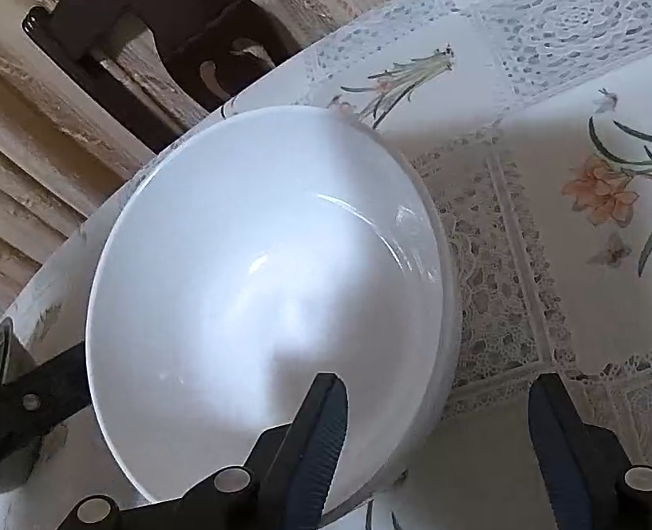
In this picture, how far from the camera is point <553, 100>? 16 cm
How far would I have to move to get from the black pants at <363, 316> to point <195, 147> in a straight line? I'd need a view that shows the black pants, and this one doesn't.
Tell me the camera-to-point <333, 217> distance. 16 cm
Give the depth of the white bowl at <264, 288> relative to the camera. 18 cm
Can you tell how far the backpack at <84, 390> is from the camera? I can't answer that: there isn't a backpack in the photo.
